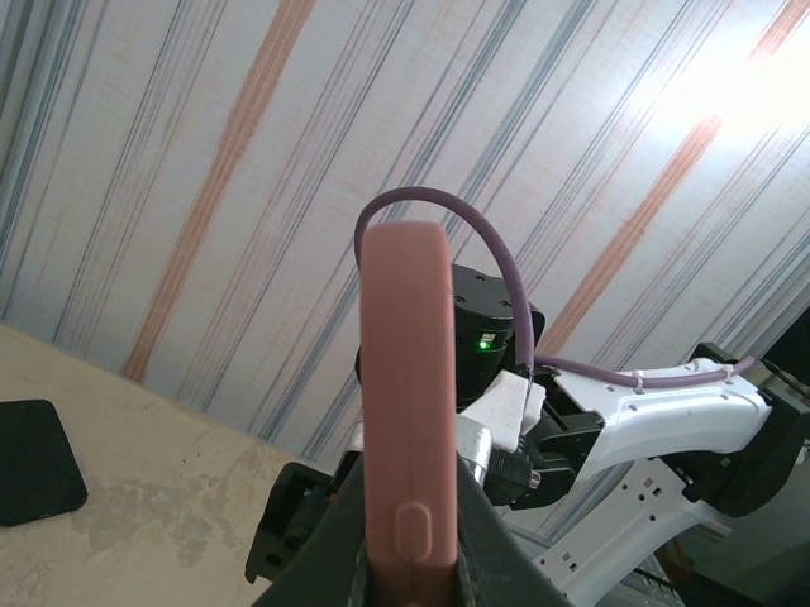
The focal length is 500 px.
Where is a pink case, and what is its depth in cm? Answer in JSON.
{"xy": [406, 281], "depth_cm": 6.7}
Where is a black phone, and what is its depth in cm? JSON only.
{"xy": [43, 486], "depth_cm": 47.7}
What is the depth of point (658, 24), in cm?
60.1
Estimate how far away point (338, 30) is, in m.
0.594
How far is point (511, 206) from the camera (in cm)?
67.1
